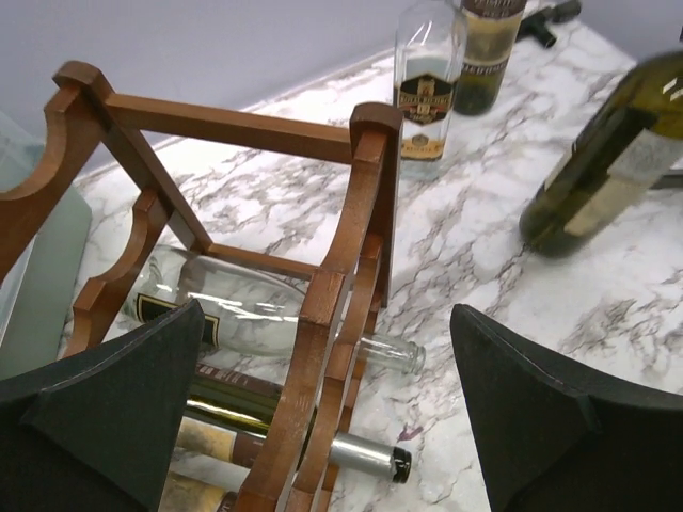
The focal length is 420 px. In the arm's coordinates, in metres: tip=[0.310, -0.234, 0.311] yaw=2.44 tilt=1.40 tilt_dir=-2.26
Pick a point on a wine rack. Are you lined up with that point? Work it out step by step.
Wine rack: pixel (368, 180)
Spot straight below the gripper: (352, 430)
Offset right in the image ~ 0.017 m
Offset up in the image ~ 0.097 m
Image right, in the arm's axes = (cos(yaw), sin(yaw)) = (cos(2.44), sin(2.44)) = (-0.764, 0.645)
Image up, in the arm's axes = (-sin(yaw), cos(yaw)) = (-0.645, -0.764)
Move = offset right * image right + offset up * image up = 0.017 * (-0.764, 0.645) + 0.097 * (-0.645, -0.764) = (-0.076, -0.063) m
Goal = tip + move = (0.310, -0.234) + (-0.076, -0.063) = (0.234, -0.297) m
Distance to move = sqrt((-0.076)**2 + (-0.063)**2) = 0.099 m
Lined up (within 0.02 m)? 0.099 >= 0.02, so no
